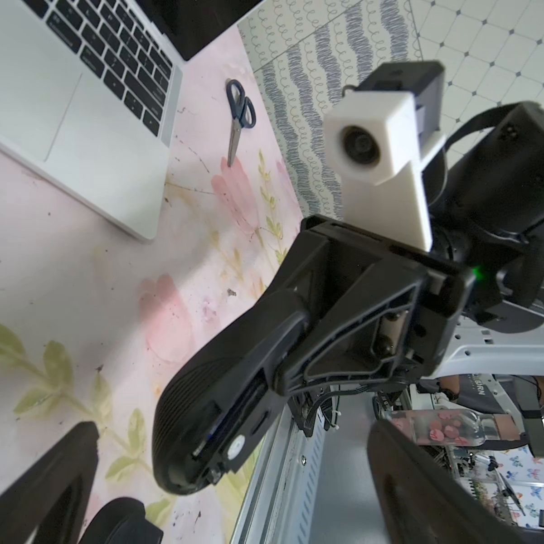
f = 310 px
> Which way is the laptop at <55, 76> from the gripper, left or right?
Looks like left.
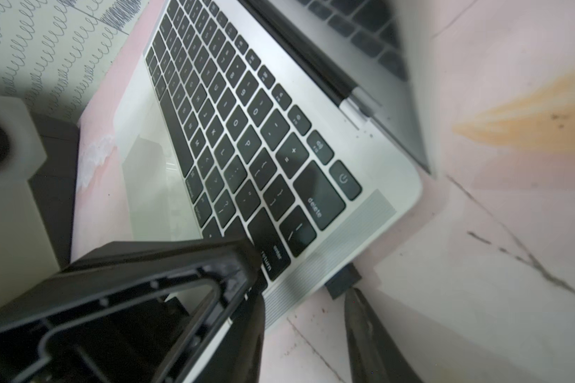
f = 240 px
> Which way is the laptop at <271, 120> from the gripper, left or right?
Looks like left.
